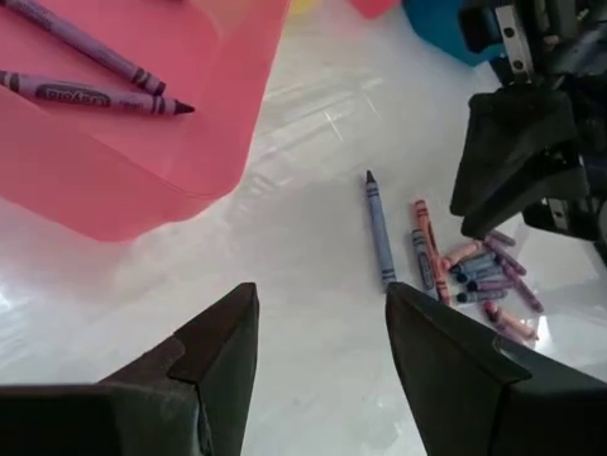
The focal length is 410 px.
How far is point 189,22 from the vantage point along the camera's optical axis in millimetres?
244

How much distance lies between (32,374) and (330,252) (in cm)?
15.0

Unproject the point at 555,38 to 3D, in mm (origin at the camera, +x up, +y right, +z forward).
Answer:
(109, 145, 242)

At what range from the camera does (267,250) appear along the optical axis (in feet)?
0.67

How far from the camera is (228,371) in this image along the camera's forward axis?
2.86 inches

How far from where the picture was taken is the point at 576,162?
24.8 cm

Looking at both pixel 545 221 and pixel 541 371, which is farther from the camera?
pixel 545 221

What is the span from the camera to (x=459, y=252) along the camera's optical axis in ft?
1.07

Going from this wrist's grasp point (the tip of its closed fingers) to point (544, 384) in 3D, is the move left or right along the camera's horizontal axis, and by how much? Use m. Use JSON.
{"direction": "right", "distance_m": 0.029}

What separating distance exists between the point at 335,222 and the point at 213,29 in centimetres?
14.3

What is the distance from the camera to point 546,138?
0.810ft

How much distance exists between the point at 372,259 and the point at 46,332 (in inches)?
6.88

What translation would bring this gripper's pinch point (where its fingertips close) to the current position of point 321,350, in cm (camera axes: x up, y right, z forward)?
(-4.1, 0.4, 9.4)

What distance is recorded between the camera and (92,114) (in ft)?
0.63

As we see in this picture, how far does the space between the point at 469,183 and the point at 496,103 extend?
0.05 meters

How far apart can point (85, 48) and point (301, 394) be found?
0.641 feet

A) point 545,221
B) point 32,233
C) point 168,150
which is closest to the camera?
point 32,233

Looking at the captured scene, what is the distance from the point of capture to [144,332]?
0.16m

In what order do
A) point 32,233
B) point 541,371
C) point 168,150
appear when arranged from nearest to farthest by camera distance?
point 541,371 < point 32,233 < point 168,150

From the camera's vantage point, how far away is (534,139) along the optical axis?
247mm

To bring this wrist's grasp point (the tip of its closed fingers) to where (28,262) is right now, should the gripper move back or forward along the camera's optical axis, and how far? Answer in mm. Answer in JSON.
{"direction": "forward", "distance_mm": 31}

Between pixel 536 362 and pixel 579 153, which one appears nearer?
pixel 536 362

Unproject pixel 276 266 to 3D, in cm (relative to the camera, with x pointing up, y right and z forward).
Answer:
(-1.9, -1.4, 20.5)

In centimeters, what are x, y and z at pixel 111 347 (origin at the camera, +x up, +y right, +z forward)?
(-4.4, -7.1, 14.7)

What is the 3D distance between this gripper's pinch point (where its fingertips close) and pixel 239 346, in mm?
34

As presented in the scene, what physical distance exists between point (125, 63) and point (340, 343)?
0.588 ft
